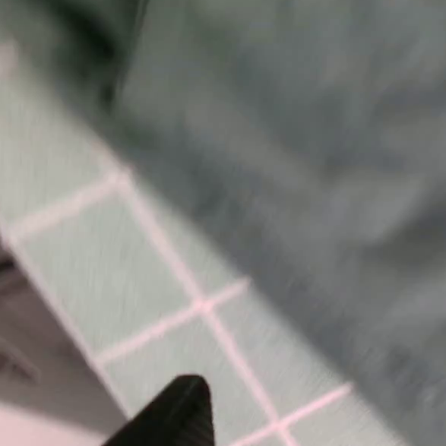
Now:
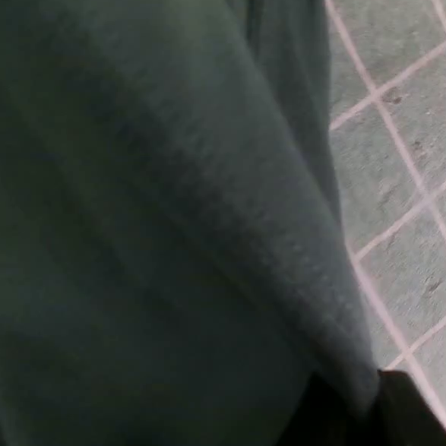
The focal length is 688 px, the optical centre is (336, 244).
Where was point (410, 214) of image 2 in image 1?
out of view
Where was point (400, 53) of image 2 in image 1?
out of view
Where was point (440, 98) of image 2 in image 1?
out of view
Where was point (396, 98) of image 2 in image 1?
out of view
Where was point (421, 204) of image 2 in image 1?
out of view
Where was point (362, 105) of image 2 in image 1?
out of view
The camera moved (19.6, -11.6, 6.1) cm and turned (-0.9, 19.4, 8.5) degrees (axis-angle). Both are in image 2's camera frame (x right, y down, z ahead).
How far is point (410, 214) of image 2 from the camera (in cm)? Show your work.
Same point in image 1: out of view, so can't triangulate
Depth by eye ~ 26.9 cm
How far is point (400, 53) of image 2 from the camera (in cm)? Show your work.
Same point in image 1: out of view, so can't triangulate
Depth by eye ~ 25.6 cm
